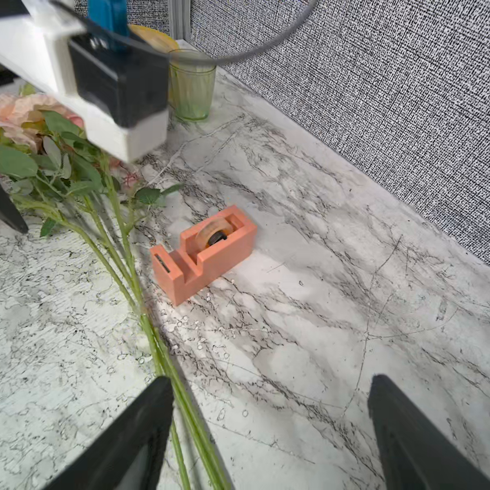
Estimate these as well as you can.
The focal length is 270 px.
Horizontally, the orange dispenser is offset from the gripper to the left.
Along where the gripper points, the separation between its tips and the orange dispenser is 21 cm.
